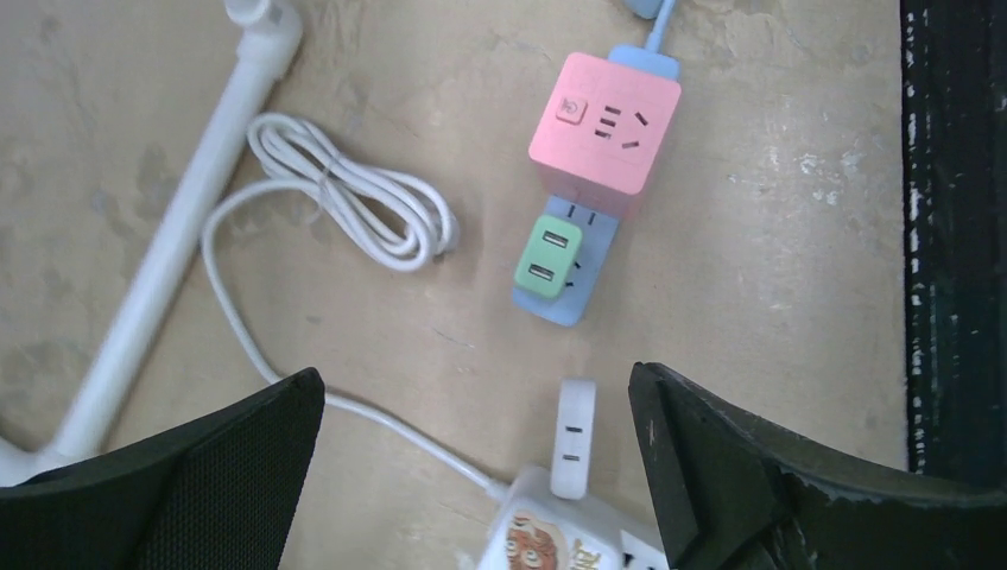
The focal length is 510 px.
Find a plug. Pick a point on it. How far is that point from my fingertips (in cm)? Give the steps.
Where the fingertips would meet: pixel (483, 373), depth ~ 14.8 cm
Plug: pixel (546, 261), depth ~ 25.6 cm
Ahead = object depth - fingertip depth = 25.6 - 14.8 = 10.8 cm
Right of the fingertips ~ 2.6 cm
Down from the fingertips ~ -3.8 cm
Total distance = sqrt(ahead**2 + right**2 + down**2) = sqrt(10.8**2 + 2.6**2 + (-3.8)**2) = 11.7 cm
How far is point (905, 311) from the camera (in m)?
0.294
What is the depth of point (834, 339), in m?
0.299
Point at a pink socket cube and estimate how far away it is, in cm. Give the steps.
Location: (609, 109)
Opposite edges: (544, 111), (657, 154)
Size in the image = sqrt((657 - 544)**2 + (154 - 111)**2) = 121 px
True size ~ 5.9 cm
Distance from the camera = focal length * true size / size in the image = 510 * 5.9 / 121 = 24.9 cm
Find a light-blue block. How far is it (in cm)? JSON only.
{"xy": [602, 236], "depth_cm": 29.9}
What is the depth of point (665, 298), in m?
0.317
